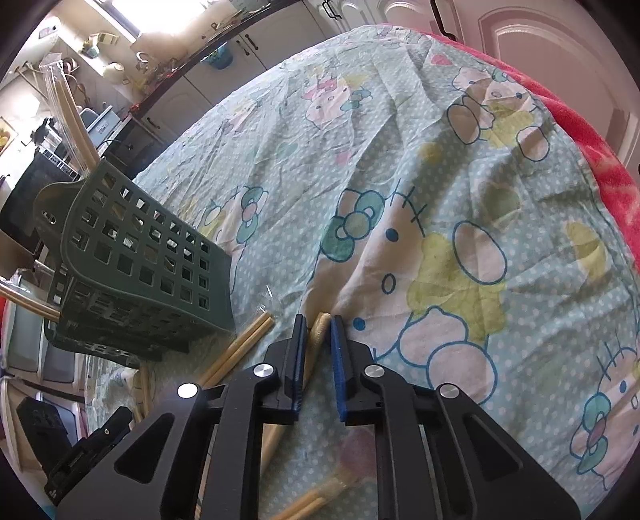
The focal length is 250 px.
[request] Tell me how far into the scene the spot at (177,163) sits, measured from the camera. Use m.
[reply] Somewhere near 0.361 m.
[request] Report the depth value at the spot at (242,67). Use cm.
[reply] The depth is 105.3 cm.
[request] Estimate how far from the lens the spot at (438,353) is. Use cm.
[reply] 9.3 cm or so.
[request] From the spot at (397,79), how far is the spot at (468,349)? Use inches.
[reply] I'd say 9.1 in.
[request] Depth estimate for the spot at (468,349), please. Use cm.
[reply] Roughly 8.7 cm from the viewpoint.
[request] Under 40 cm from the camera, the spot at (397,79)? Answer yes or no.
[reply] yes
